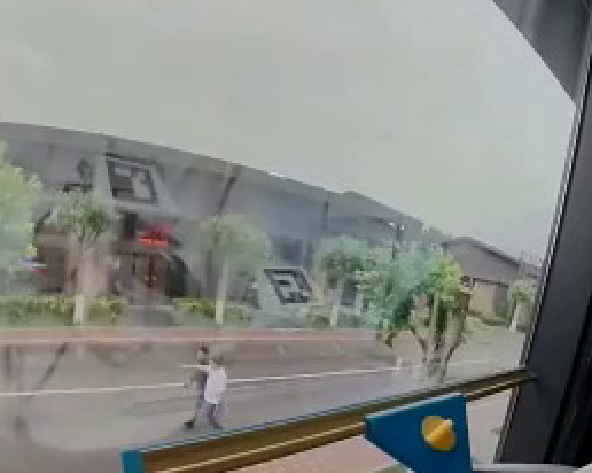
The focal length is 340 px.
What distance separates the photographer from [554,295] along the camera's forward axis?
279mm

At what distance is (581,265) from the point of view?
10.35 inches

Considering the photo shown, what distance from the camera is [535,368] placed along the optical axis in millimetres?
276

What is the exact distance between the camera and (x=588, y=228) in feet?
0.87

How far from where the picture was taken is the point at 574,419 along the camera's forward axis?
0.744 feet

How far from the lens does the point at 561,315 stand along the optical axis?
268 mm

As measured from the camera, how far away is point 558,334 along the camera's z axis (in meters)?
0.26

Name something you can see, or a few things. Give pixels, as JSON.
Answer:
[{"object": "squeegee", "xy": [324, 442]}]
